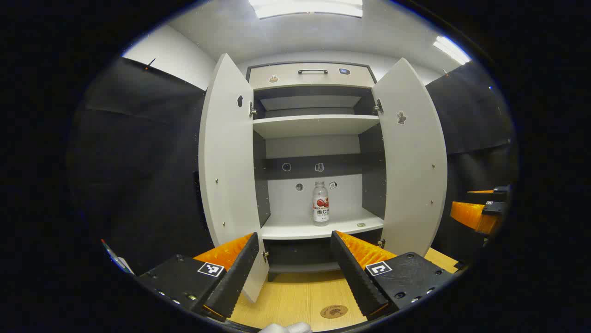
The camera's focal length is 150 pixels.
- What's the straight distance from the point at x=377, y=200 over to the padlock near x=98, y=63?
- This photo doesn't show any padlock.
